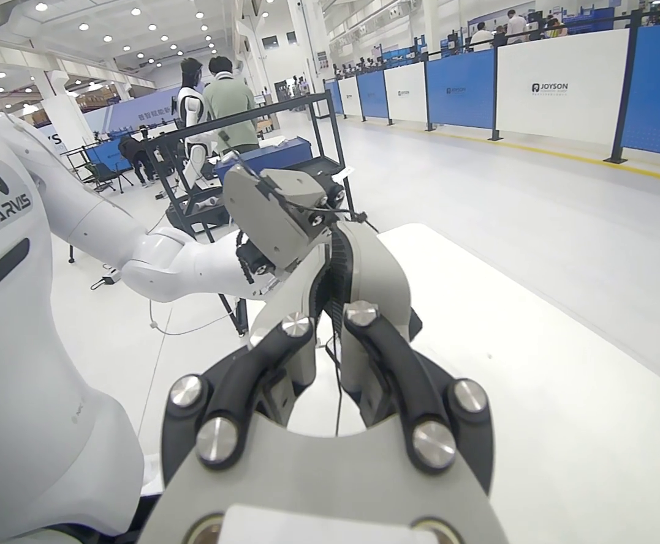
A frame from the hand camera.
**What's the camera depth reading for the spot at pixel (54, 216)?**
about 35 centimeters

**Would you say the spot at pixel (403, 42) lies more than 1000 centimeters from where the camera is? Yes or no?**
no

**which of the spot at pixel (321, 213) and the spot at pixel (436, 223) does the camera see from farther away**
the spot at pixel (436, 223)

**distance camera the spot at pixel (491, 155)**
about 336 centimeters

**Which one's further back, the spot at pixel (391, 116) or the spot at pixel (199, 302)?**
the spot at pixel (391, 116)

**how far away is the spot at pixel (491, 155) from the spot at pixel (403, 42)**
about 357 centimeters

